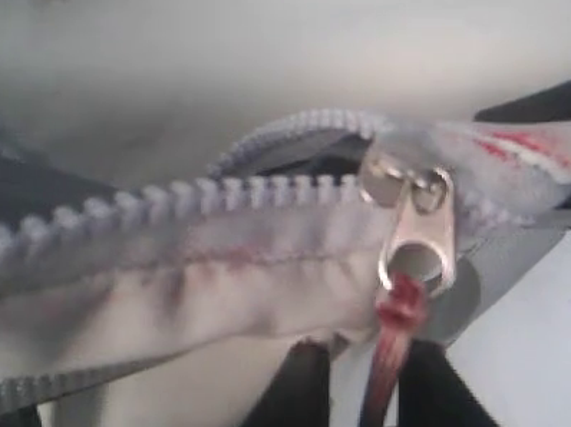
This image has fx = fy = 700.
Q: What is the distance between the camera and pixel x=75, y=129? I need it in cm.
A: The camera is 29.0 centimetres from pixel x=75, y=129.
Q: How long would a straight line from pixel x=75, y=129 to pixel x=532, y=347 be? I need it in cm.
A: Somewhere around 24.8 centimetres.
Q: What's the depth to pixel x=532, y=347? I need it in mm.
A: Maybe 364 millimetres.
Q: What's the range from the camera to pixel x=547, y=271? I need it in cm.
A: Roughly 37.6 centimetres from the viewpoint.
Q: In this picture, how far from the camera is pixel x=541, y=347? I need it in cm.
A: Somewhere near 36.6 centimetres.
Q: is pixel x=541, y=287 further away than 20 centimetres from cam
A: Yes.
